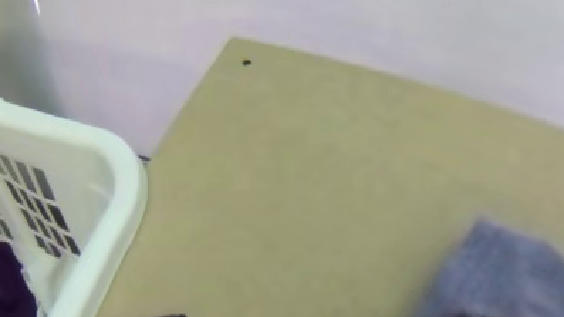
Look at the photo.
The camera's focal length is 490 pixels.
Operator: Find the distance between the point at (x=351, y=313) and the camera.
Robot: about 24.3 cm
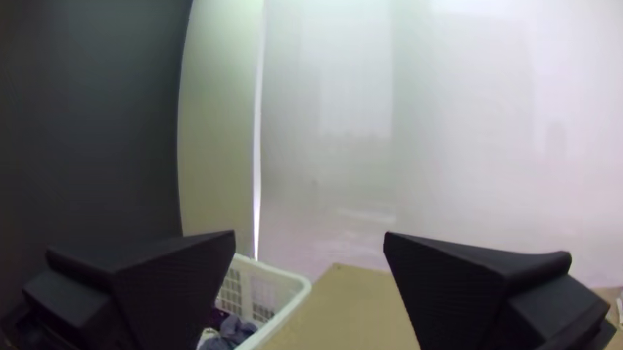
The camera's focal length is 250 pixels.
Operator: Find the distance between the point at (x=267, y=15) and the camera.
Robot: about 81.8 cm
